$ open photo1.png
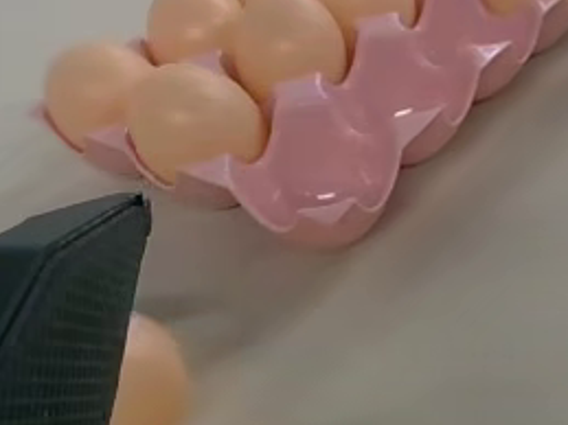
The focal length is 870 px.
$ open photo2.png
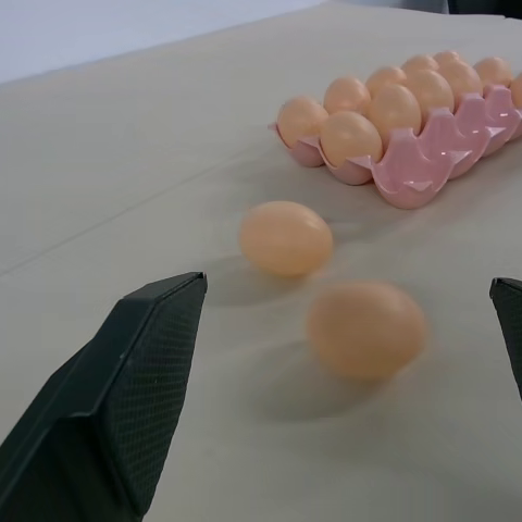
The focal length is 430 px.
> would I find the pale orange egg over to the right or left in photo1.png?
left
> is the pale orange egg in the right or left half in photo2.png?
right
